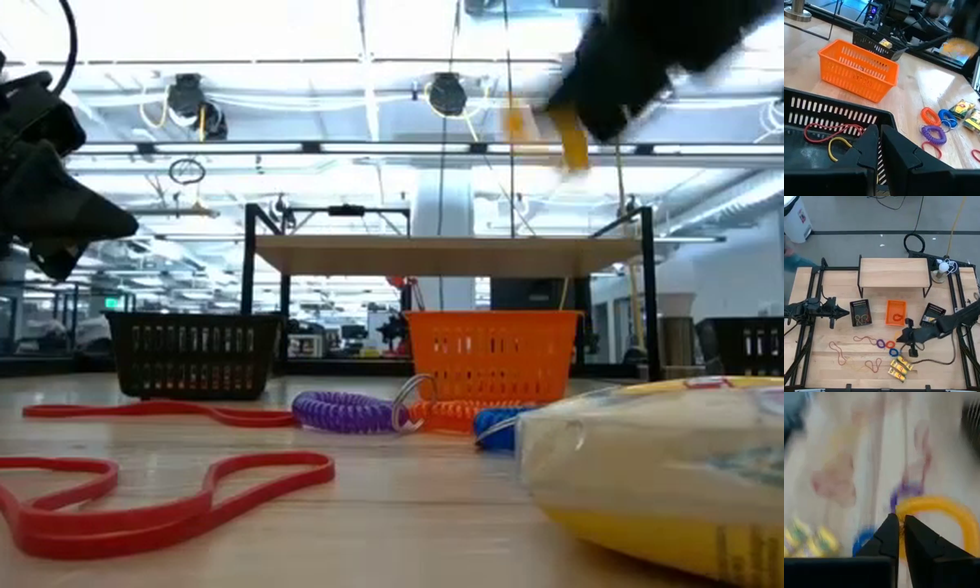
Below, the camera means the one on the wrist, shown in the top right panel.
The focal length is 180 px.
Q1. Which is nearer in depth, the spot at pixel x=979, y=91 or the spot at pixel x=798, y=97? Answer in a sentence.
A1. In this photo, of the spot at pixel x=979, y=91 and the spot at pixel x=798, y=97, the one closer to the camera is the spot at pixel x=798, y=97.

Q2. Does the spot at pixel x=965, y=50 sit beyond the 50 centimeters mark from the camera?
A2. No

Q3. So which is further, the spot at pixel x=975, y=104 or the spot at pixel x=889, y=98? Answer in a sentence.
A3. Of the spot at pixel x=975, y=104 and the spot at pixel x=889, y=98, the more remote from the camera is the spot at pixel x=975, y=104.

